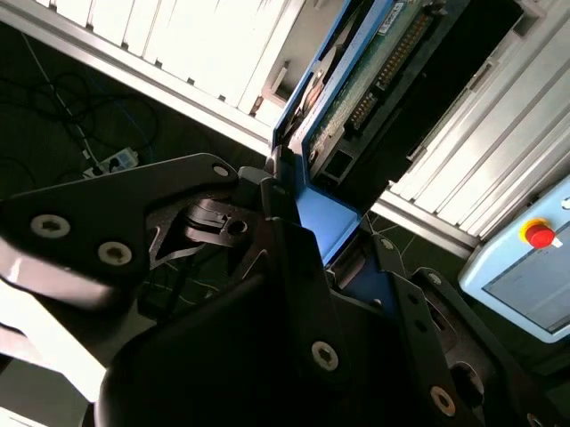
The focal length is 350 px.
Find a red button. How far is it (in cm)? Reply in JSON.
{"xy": [540, 233], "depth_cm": 42.9}
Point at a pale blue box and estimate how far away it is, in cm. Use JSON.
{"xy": [525, 285], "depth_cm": 49.4}
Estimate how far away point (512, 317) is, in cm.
52.5
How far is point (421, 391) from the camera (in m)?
0.071
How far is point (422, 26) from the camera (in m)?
0.105
